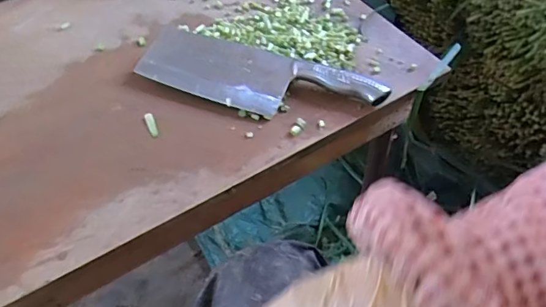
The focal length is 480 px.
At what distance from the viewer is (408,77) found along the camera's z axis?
1.889ft

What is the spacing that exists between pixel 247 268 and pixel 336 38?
13.05 inches

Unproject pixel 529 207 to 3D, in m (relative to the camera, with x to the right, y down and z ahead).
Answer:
(0.127, 0.027, 0.237)

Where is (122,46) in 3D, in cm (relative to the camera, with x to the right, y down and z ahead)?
(-19.5, -13.9, 62.0)

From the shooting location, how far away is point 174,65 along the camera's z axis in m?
0.570

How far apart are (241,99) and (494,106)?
1.624 ft

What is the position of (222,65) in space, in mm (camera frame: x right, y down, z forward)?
(-60, -105, 567)

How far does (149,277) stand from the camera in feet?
2.795

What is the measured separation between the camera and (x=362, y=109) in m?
0.545

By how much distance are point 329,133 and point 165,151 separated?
0.592 feet

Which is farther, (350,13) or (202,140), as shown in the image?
(350,13)

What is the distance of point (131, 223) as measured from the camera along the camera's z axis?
18.28 inches

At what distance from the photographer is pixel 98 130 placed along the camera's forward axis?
535 mm

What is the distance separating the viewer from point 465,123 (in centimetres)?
86.1

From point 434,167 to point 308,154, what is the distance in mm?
350

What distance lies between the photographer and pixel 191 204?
475mm

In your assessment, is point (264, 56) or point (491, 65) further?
point (491, 65)

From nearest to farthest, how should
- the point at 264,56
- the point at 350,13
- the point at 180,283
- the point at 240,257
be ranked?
the point at 240,257, the point at 264,56, the point at 350,13, the point at 180,283

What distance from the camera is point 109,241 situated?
45.4cm

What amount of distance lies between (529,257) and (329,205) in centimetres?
67.5

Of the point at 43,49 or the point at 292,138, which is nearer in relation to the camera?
the point at 292,138

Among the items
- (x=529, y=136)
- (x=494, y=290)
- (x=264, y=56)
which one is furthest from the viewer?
(x=529, y=136)

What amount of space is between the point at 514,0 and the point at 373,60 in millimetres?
330
